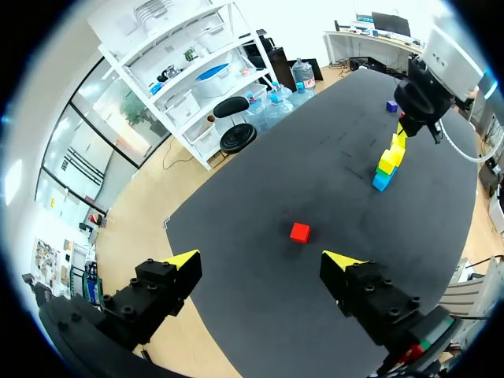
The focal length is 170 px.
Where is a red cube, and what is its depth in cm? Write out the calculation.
Location: (299, 231)
Opposite edges: (298, 242), (302, 223)
Span in the image = sqrt((302 - 298)^2 + (242 - 223)^2) = 19 px
Physical span ≈ 3.6 cm
Depth = focal length * physical span / span in the image = 170 * 3.6 / 19 = 32.2 cm
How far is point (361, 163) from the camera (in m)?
0.346
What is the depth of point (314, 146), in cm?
42.5
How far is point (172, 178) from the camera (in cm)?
197.6
